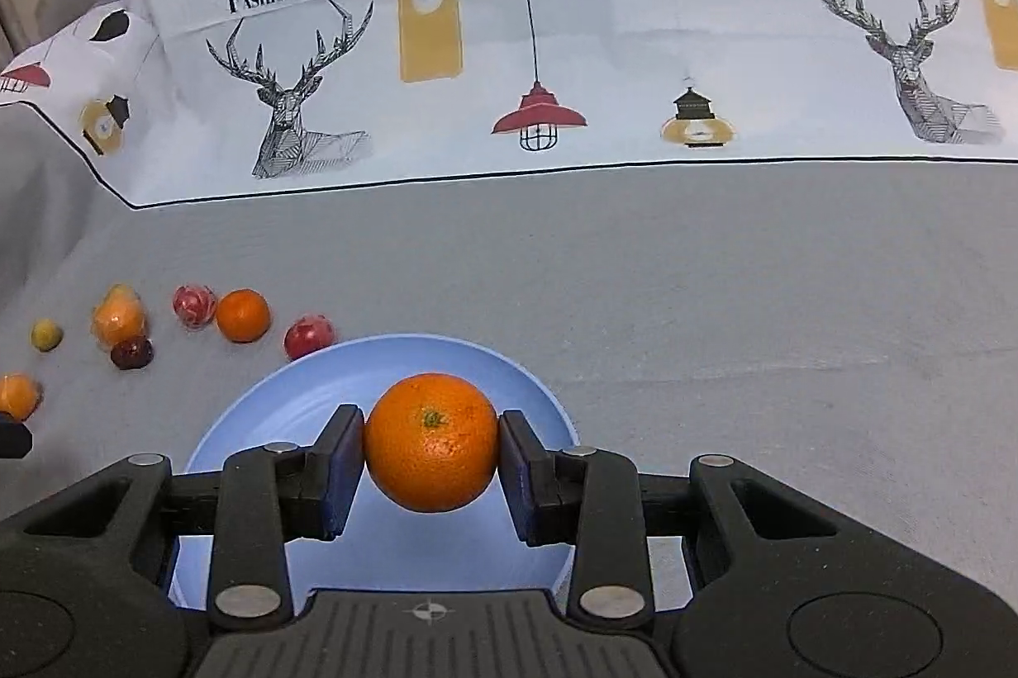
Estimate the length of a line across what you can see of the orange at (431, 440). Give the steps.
Physical span ≈ 3.2 cm
Edge pixels: (431, 372), (431, 513)
Span in pixels = 513 − 372 = 141 px
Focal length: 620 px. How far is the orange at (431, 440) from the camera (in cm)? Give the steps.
Distance = focal length × physical span ÷ span in pixels = 620 × 3.2 ÷ 141 = 14.1 cm
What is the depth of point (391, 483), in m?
0.130
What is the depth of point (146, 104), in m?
0.637
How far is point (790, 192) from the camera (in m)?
0.400
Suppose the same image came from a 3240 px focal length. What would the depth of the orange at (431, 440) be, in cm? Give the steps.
Distance = focal length × physical span ÷ span in pixels = 3240 × 3.2 ÷ 141 = 73.5 cm
